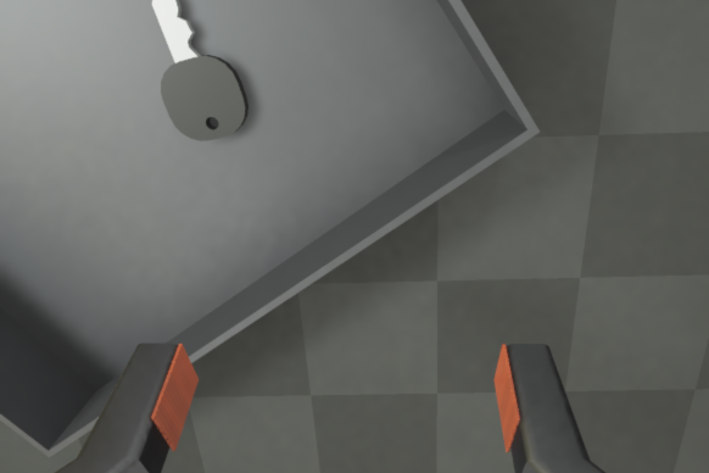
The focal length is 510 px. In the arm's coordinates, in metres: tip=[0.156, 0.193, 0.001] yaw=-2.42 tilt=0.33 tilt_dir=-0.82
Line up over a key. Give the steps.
Key: pixel (196, 79)
Where the gripper would land: (364, 236)
Offset right in the picture ≈ -0.050 m
Offset up in the picture ≈ 0.054 m
Picture right, in the arm's axes = (cos(yaw), sin(yaw)) = (cos(-2.42), sin(-2.42)) = (-0.751, -0.661)
Picture up, in the arm's axes = (-sin(yaw), cos(yaw)) = (0.661, -0.751)
Move = offset right · picture right + offset up · picture up = -0.050 · (-0.751, -0.661) + 0.054 · (0.661, -0.751) = (0.073, -0.008) m
Target = tip + move = (0.156, 0.193) + (0.073, -0.008) = (0.229, 0.185) m
Length of the move = √(0.073² + (-0.008)²) = 0.073 m
Already lined up (within 0.02 m)? 0.073 ≥ 0.02, so no
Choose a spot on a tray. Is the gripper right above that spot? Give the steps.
Tray: pixel (239, 202)
Where the gripper would land: (364, 236)
Offset right in the picture ≈ -0.043 m
Offset up in the picture ≈ 0.014 m
Picture right, in the arm's axes = (cos(yaw), sin(yaw)) = (cos(-2.42), sin(-2.42)) = (-0.751, -0.661)
Picture up, in the arm's axes = (-sin(yaw), cos(yaw)) = (0.661, -0.751)
Move = offset right · picture right + offset up · picture up = -0.043 · (-0.751, -0.661) + 0.014 · (0.661, -0.751) = (0.042, 0.018) m
Target = tip + move = (0.156, 0.193) + (0.042, 0.018) = (0.198, 0.211) m
Length of the move = √(0.042² + 0.018²) = 0.046 m
Lined up (within 0.02 m)? 0.046 ≥ 0.02, so no
